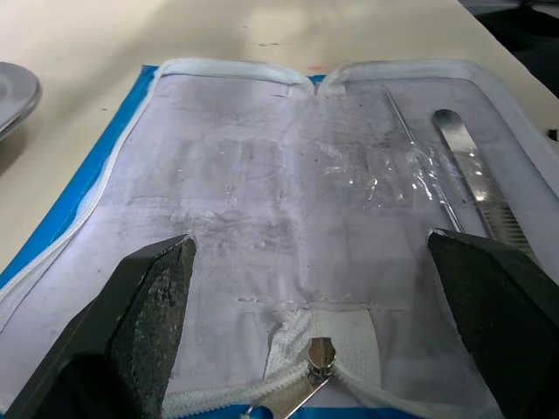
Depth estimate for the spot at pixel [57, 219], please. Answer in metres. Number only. 0.120
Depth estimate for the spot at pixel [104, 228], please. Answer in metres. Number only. 0.116
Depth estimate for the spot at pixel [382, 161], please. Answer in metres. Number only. 0.134
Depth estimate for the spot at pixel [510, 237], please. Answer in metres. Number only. 0.107
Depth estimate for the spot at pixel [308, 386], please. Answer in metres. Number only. 0.083
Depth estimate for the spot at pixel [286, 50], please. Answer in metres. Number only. 0.225
